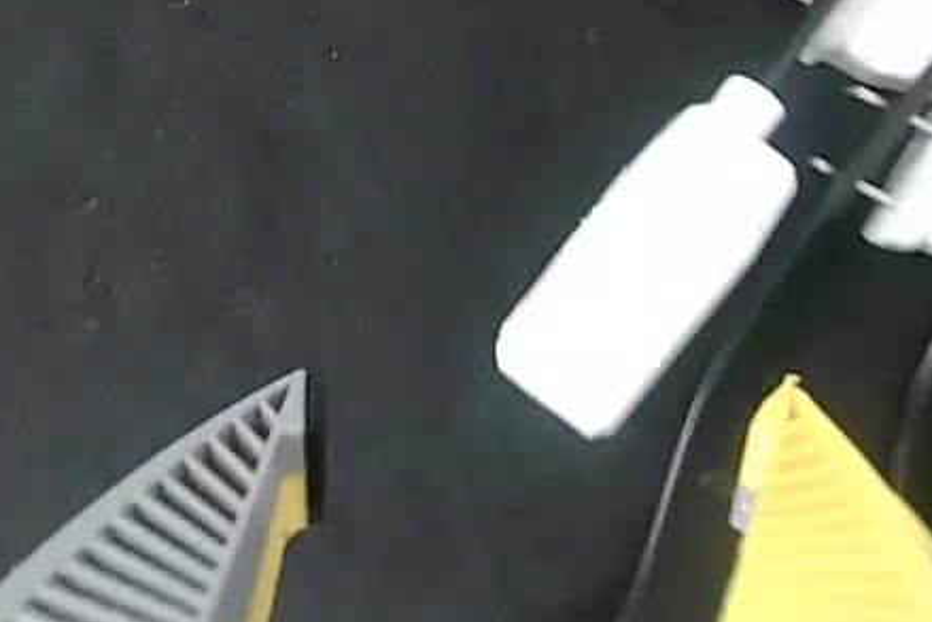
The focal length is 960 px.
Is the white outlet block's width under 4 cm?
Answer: yes
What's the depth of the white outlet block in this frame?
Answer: 13 cm
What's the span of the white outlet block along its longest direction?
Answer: 5 cm
